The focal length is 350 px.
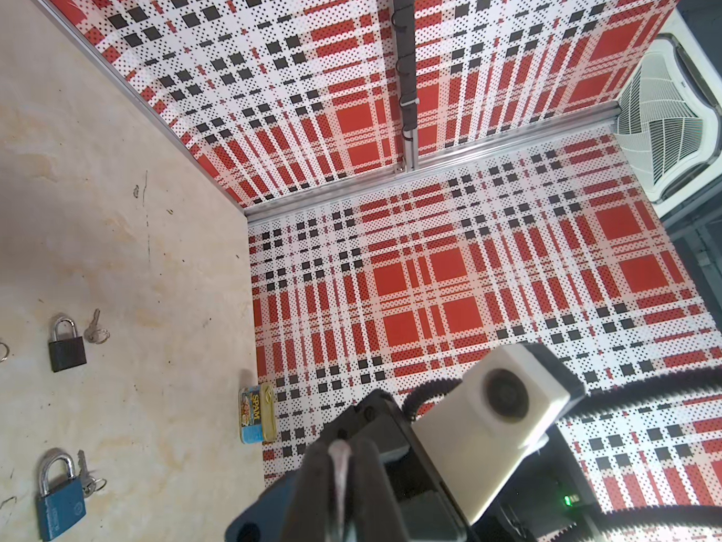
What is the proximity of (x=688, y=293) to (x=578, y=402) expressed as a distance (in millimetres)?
797

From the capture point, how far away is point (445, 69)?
674 millimetres

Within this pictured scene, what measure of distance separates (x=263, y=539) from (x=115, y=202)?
491mm

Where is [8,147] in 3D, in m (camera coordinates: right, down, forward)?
(-0.358, -0.117, 0.334)

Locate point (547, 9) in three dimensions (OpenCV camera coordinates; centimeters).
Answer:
(31.2, -41.4, 61.1)

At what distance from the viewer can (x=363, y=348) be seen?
32.66 inches

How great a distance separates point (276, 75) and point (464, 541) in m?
0.671

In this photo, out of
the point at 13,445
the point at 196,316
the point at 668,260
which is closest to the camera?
the point at 13,445

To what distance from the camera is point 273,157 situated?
813 millimetres

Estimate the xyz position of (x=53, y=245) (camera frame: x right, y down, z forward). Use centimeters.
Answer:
(-33.4, -2.6, 36.3)

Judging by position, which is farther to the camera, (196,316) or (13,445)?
(196,316)

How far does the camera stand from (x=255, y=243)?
3.140 feet

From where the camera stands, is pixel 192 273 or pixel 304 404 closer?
pixel 192 273

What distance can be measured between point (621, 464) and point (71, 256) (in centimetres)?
92.8

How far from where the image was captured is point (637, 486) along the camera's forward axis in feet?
2.225

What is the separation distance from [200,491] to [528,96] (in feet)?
3.057

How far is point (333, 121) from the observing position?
0.744 m

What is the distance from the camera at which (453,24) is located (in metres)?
0.597

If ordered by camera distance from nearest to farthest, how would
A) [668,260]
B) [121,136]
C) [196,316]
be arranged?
[121,136] → [196,316] → [668,260]

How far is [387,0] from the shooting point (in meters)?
0.539

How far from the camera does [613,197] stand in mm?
831

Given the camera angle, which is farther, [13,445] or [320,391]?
[320,391]

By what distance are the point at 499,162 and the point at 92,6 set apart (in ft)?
2.786
